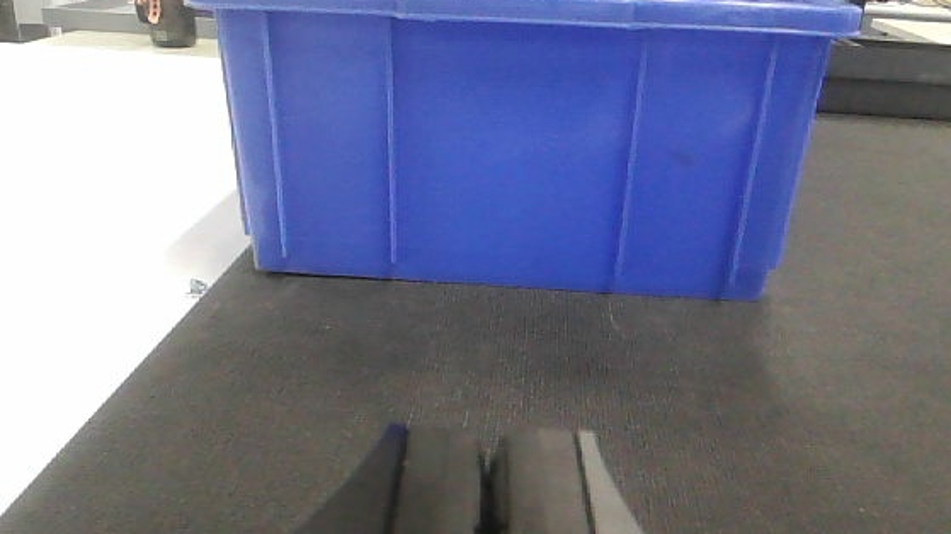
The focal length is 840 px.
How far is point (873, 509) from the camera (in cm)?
33.5
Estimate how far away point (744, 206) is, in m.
0.481
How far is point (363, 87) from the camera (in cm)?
46.4
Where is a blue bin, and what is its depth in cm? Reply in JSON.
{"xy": [516, 124], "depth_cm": 47.0}
